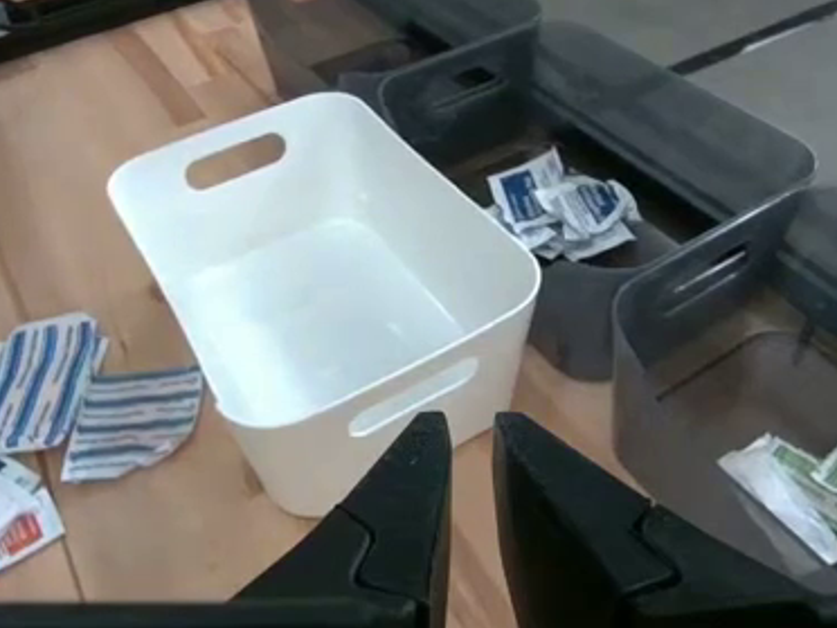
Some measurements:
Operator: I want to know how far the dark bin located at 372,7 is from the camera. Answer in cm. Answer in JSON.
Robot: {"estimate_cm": 60.0}
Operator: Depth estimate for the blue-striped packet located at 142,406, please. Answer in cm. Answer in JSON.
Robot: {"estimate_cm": 35.7}
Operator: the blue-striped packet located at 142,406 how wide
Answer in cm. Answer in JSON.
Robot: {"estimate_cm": 5.8}
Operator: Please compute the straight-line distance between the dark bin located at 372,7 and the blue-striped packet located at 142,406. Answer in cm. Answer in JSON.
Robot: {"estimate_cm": 40.0}
